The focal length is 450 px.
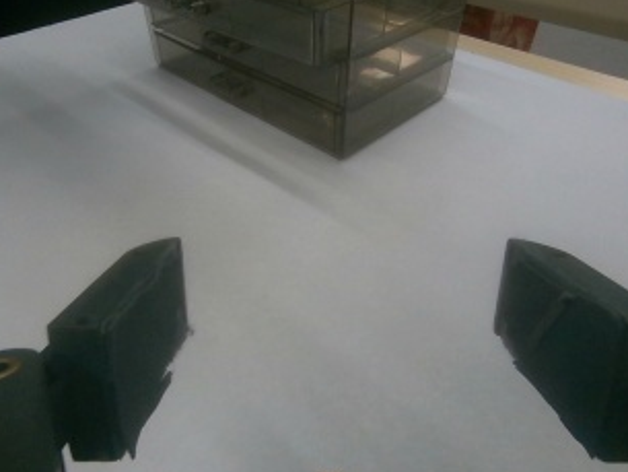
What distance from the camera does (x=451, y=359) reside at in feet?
0.66

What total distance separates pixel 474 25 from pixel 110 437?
217.0 cm

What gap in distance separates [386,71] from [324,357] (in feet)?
0.63

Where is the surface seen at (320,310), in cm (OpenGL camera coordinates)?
(0.3, -3.6, -22.0)

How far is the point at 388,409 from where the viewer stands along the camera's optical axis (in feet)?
0.60

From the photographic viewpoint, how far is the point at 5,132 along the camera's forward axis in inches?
13.19

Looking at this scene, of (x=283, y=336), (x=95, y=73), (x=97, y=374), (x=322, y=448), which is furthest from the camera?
(x=95, y=73)

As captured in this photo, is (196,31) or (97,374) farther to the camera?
(196,31)

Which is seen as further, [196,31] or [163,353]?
[196,31]

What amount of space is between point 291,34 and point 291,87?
39 mm

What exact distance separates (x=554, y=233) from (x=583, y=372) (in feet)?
0.70

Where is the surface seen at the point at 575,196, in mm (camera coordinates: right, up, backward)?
(166, 25, -287)

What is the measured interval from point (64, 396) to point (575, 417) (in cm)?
8.2

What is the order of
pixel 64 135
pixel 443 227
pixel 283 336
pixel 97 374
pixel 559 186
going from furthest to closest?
1. pixel 64 135
2. pixel 559 186
3. pixel 443 227
4. pixel 283 336
5. pixel 97 374

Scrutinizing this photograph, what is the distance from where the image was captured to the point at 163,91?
385mm

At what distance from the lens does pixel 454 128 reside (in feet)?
1.13

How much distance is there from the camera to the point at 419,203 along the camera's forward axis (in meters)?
0.28

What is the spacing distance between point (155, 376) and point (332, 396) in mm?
123

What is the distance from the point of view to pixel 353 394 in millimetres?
189

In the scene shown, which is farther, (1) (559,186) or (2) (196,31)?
(2) (196,31)

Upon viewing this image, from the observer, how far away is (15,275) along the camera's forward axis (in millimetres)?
234

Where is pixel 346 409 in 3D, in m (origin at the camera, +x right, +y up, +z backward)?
(0.013, -0.071, -0.184)

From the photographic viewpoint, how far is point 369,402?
18.6 cm
